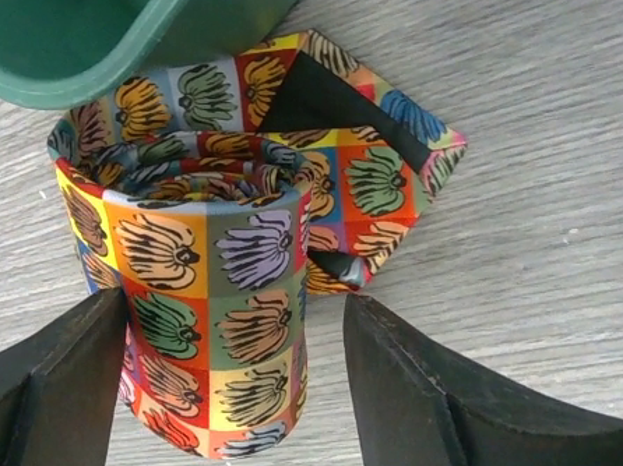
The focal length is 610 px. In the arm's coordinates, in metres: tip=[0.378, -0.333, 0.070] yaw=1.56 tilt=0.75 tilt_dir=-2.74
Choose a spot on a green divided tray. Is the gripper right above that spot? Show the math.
Green divided tray: pixel (48, 25)
Spot straight below the gripper: (230, 302)
Error right in the picture ≈ -0.041 m
Error up in the picture ≈ 0.066 m
Picture right, in the arm's axes = (cos(yaw), sin(yaw)) = (cos(1.56), sin(1.56)) = (0.011, 1.000)
Picture up, in the arm's axes = (-sin(yaw), cos(yaw)) = (-1.000, 0.011)
Move = error right × picture right + error up × picture up = -0.041 × (0.011, 1.000) + 0.066 × (-1.000, 0.011) = (-0.066, -0.040) m
Goal = tip + move = (0.378, -0.333) + (-0.066, -0.040) = (0.312, -0.373) m
Length of the move = √((-0.066)² + (-0.040)²) = 0.077 m
Lined up (within 0.02 m)? 0.077 ≥ 0.02, so no
